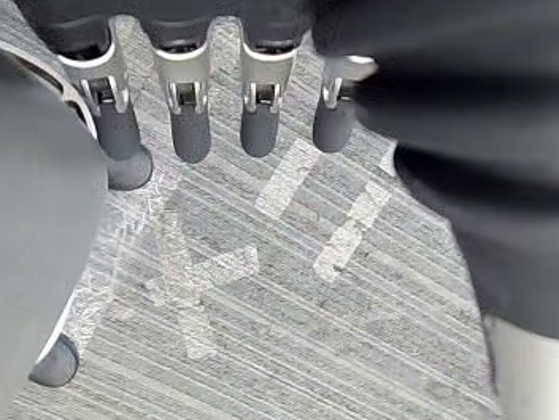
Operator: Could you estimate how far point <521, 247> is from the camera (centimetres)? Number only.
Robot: 6.4
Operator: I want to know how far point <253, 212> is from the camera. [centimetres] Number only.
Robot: 60.5
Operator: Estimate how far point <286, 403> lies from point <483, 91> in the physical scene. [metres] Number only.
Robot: 0.690
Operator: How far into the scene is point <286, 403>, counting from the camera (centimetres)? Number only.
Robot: 68.7
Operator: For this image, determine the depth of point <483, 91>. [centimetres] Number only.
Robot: 5.8
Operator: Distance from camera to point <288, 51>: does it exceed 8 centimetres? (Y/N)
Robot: Y.
